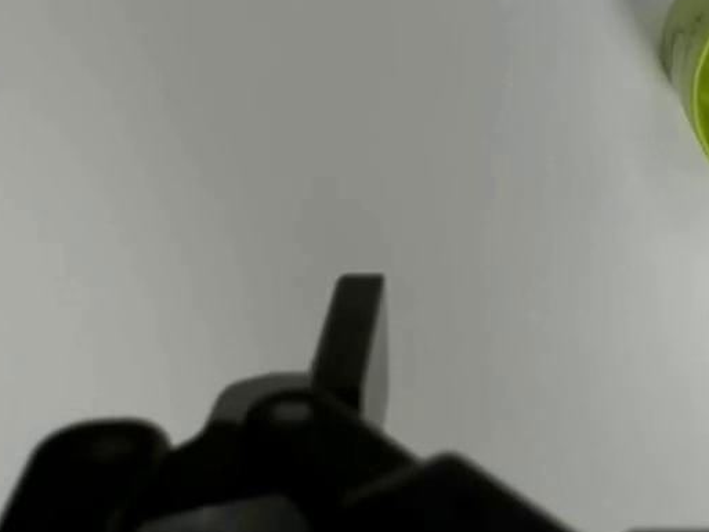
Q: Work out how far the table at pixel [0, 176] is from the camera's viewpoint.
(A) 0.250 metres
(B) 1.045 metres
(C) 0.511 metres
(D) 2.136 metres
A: (C) 0.511 metres
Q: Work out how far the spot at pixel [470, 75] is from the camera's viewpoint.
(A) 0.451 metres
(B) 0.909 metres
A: (A) 0.451 metres
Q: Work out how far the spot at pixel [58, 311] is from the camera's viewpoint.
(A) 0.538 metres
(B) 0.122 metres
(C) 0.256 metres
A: (A) 0.538 metres
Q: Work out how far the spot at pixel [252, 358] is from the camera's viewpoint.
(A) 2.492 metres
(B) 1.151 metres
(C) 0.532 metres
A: (C) 0.532 metres
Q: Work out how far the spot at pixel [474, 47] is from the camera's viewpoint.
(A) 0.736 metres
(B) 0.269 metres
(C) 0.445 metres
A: (C) 0.445 metres
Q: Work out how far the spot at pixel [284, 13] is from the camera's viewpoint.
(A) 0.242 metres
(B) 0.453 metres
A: (B) 0.453 metres
